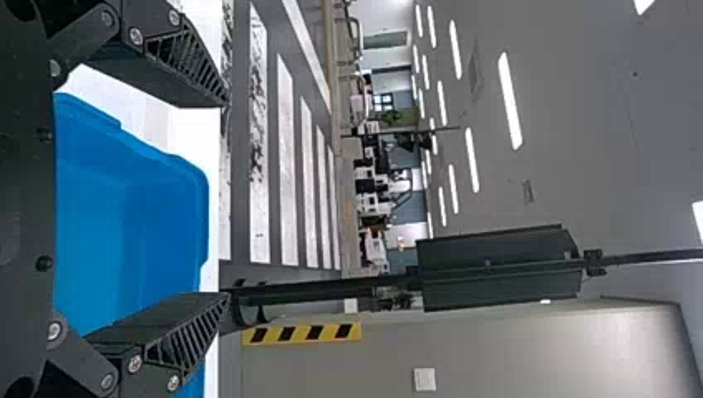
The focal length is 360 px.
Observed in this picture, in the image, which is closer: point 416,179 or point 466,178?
point 466,178

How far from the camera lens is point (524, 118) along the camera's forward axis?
422.8cm

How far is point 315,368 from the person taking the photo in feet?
7.501

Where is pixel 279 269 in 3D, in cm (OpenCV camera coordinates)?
(-71.1, 66.1, 329.4)

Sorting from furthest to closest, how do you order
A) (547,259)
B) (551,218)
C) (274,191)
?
(551,218) > (274,191) > (547,259)

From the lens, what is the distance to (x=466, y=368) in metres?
2.181

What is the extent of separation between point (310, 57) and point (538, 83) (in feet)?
11.015

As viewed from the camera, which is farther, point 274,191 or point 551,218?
point 551,218

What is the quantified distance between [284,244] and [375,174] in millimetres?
5473

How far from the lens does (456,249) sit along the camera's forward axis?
1.698m

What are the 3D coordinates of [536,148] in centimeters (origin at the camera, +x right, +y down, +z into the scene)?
(199.5, -54.5, 399.1)

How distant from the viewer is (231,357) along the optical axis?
86.97 inches

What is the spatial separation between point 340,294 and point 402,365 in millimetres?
585

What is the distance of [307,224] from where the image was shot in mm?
4457

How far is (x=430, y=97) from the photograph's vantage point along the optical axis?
7437mm

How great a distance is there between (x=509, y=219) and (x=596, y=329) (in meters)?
3.039

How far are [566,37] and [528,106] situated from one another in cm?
100.8

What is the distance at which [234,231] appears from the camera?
2.451 m

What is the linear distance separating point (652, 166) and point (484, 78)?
367.1 centimetres

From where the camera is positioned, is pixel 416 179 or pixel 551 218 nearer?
pixel 551 218

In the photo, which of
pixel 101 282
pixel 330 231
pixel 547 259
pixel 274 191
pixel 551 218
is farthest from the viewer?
pixel 330 231

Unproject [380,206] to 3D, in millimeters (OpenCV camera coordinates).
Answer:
(603, 236, 9308)

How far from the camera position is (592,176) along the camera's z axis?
9.647 feet
